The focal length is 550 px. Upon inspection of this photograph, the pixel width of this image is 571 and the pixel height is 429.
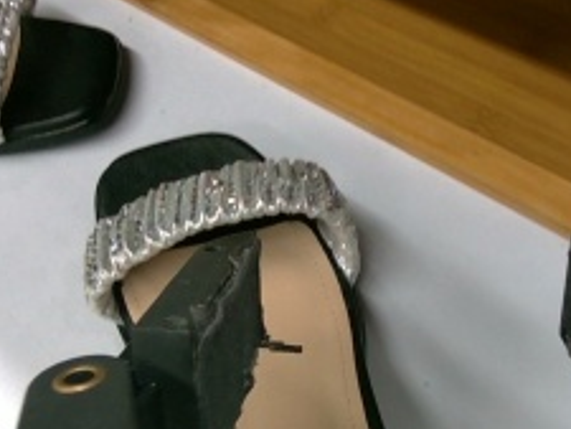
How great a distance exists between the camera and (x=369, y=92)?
0.866ft

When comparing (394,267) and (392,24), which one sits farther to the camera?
(392,24)

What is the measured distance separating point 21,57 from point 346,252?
0.198 m

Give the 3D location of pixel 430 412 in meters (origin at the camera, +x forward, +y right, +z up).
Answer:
(0.189, 0.052, -0.071)

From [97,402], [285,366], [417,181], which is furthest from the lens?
[417,181]

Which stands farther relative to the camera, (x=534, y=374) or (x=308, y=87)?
(x=308, y=87)

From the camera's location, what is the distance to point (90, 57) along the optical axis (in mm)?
289

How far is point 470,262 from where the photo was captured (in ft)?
0.712

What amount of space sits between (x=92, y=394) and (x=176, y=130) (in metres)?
0.220

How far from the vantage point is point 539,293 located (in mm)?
205

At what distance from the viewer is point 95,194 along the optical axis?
23.8cm

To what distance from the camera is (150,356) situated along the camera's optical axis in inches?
2.90

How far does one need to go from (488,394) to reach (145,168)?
16.0 cm

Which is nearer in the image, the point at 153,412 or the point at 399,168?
the point at 153,412

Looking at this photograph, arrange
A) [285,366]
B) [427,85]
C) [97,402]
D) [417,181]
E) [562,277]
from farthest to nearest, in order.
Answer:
[427,85], [417,181], [562,277], [285,366], [97,402]

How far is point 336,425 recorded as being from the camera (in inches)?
6.15

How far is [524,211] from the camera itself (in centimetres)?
22.2

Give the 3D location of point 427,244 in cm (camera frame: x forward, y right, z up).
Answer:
(22.4, 6.0, -1.3)

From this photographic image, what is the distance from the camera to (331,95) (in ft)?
0.877

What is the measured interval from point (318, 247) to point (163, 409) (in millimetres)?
138

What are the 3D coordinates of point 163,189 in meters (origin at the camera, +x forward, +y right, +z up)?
(0.200, -0.041, 0.009)

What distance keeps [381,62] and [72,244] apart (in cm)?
16.9

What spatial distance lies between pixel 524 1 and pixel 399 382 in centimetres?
22.1
